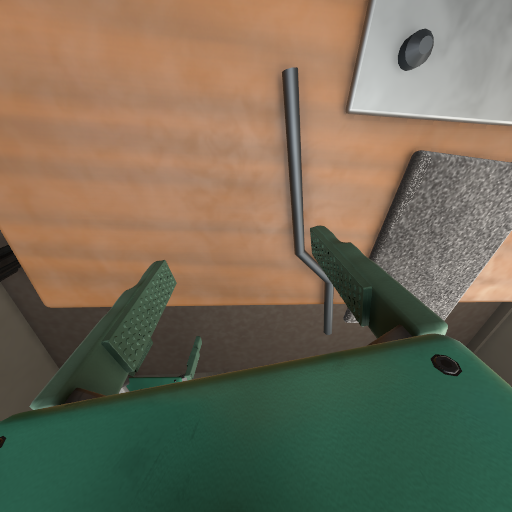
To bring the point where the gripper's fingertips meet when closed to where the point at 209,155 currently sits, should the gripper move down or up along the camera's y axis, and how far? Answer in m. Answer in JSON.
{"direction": "up", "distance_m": 0.116}

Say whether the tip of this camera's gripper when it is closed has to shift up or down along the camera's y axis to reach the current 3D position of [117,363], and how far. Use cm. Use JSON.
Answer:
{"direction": "down", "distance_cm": 4.7}

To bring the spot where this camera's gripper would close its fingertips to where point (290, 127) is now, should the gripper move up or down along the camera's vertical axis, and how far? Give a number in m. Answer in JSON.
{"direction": "up", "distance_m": 0.136}

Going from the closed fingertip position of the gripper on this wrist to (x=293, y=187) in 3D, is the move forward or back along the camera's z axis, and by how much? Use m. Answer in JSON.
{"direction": "forward", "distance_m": 0.092}

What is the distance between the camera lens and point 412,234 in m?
0.281

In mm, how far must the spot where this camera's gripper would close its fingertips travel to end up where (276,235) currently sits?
144

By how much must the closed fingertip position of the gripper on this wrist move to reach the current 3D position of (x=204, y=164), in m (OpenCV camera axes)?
(-0.048, -0.108, 0.086)

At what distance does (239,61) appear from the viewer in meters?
0.192

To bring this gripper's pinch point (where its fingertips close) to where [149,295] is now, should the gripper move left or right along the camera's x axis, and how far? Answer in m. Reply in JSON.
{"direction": "left", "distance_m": 0.050}

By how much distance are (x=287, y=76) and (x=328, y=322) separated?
345mm

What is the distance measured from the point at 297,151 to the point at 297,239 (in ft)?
0.350

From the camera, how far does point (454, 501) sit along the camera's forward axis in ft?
0.081

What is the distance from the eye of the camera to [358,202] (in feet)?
0.876

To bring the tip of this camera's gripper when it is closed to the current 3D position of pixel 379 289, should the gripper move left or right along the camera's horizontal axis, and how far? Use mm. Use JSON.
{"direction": "right", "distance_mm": 58}

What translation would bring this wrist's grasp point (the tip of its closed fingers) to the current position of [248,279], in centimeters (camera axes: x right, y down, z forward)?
(0.0, 3.6, 16.7)

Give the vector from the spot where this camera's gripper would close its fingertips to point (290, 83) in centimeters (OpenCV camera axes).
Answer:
(4.5, -16.6, 4.5)

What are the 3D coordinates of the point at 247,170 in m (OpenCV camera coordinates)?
(-0.010, -0.103, 0.238)

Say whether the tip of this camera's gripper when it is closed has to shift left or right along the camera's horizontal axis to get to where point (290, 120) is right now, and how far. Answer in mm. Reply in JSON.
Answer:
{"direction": "right", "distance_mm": 47}

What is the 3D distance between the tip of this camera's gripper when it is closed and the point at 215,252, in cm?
14.8
